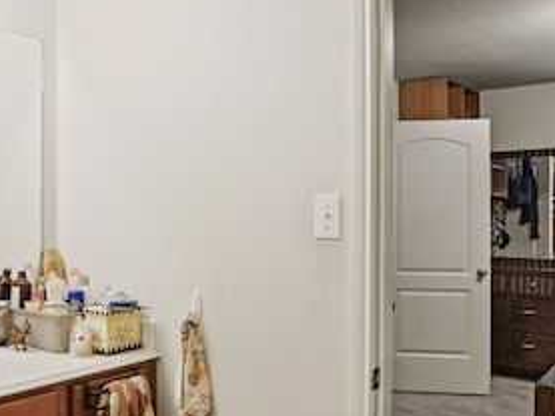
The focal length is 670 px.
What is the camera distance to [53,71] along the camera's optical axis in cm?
258

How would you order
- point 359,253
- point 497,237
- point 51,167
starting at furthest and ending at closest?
point 497,237 > point 51,167 > point 359,253

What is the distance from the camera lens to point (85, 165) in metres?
2.49

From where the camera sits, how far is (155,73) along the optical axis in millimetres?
2304

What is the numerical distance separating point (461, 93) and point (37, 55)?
404 centimetres

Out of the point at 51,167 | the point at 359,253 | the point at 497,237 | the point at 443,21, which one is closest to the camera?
the point at 359,253

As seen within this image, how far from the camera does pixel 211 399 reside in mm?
2167

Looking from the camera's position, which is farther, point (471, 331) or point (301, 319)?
point (471, 331)

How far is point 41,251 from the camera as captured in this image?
98.3 inches

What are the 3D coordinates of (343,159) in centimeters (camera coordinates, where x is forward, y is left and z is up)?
(194, -17, 14)

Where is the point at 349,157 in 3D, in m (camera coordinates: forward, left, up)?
(1.93, -0.19, 0.14)

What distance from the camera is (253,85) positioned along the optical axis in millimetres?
2092

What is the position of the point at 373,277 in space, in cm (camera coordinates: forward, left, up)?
(191, -25, -19)

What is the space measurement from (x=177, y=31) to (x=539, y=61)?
3794 millimetres

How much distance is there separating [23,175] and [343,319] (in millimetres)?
1359

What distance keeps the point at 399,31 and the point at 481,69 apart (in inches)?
60.5

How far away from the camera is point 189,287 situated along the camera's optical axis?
223 centimetres

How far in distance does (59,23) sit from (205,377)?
1510 millimetres

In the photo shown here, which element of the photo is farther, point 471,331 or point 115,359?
point 471,331

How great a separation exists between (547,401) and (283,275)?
1552mm

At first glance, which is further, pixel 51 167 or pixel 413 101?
pixel 413 101

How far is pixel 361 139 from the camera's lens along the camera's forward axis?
1907mm

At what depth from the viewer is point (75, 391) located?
197 centimetres
